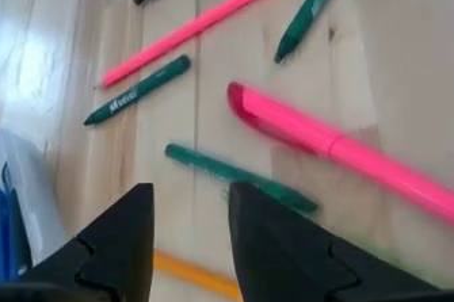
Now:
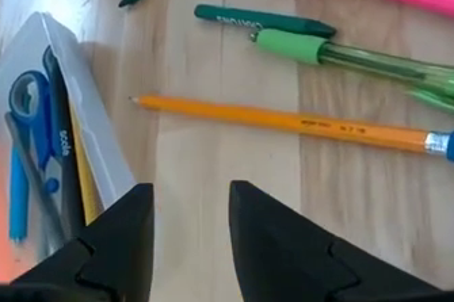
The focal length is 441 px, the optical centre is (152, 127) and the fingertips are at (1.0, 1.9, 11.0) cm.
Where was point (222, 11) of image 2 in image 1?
[195, 158]
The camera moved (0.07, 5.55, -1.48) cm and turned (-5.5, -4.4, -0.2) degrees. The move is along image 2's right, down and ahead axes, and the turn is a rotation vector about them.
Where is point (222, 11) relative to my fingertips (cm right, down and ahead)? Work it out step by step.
Same point in image 1: (195, 158)
Lens distortion: small
With the camera's turn undone = (195, 158) rotated by (5.5, 4.4, 0.2) degrees = (229, 116)
Parallax in y = 116 - 11 = 105 px
Pixels from centre = 116 - 127 = -11 px
Depth = (focal length × move down - pixels from centre × move ahead) / parallax = (441 × 5.55 - (-11) × (-1.48)) / 105 = (2447.55 - 16.28) / 105 = 2431.27 / 105 = 23.2 cm
Right of the camera = (x - centre x) × depth / focal length = (222 - 152) × 23.2 / 441 = 3.7 cm
Down from the camera = (y - centre y) × depth / focal length = (11 - 127) × 23.2 / 441 = -6.1 cm
From the fingertips = (right, down, depth) - fingertips = (3.7, -6.1, 23.2) - (1.0, 1.9, 11.0) = (2.7, -8.0, 12.2) cm
Between the fingers? no
